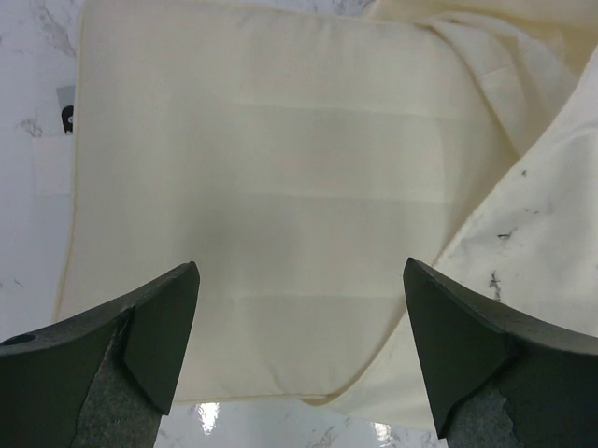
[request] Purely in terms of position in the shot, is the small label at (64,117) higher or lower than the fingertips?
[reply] Higher.
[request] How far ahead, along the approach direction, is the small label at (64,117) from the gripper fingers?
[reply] Approximately 18.5 centimetres.
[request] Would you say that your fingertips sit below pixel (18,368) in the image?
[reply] No.
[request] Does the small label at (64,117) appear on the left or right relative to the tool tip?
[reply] Left.
